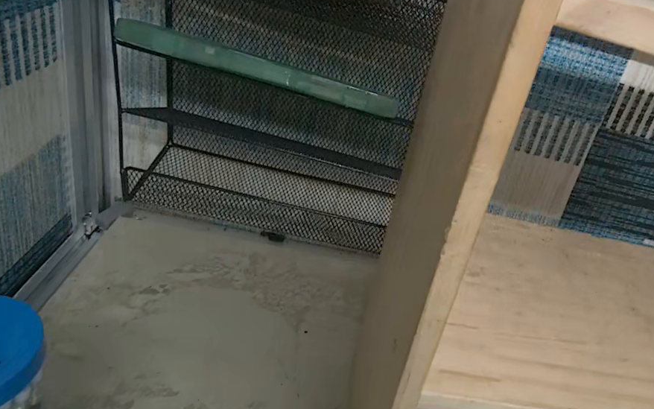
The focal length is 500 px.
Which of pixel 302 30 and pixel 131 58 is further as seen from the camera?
pixel 131 58

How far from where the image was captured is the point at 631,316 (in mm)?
358

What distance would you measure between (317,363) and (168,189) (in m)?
0.308

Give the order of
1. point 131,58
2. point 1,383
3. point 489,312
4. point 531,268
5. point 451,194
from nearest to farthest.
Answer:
point 451,194
point 1,383
point 489,312
point 531,268
point 131,58

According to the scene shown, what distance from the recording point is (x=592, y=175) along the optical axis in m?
0.639

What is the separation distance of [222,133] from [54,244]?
0.246 m

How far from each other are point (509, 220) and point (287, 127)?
1.075 feet

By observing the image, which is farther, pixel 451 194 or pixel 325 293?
pixel 325 293

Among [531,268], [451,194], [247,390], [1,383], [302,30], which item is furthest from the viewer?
[302,30]

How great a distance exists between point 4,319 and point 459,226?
24.3 centimetres

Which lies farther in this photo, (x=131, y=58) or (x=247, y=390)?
(x=131, y=58)

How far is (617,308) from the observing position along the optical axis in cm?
36.2

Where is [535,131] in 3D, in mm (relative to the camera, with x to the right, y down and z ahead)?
(280, -92, 624)

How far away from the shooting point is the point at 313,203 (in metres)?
0.714

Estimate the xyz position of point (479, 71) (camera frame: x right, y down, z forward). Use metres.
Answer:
(0.072, -0.059, 0.225)

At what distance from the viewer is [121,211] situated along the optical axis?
74.2 cm

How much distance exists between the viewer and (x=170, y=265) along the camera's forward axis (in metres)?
0.669

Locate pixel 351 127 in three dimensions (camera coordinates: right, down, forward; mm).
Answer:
(37, -93, 647)

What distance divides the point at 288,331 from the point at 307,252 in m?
0.141

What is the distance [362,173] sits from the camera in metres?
0.669

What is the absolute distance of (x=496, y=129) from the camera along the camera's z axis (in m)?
0.199

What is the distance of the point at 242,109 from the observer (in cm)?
66.1

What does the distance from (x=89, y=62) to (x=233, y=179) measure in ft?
0.662
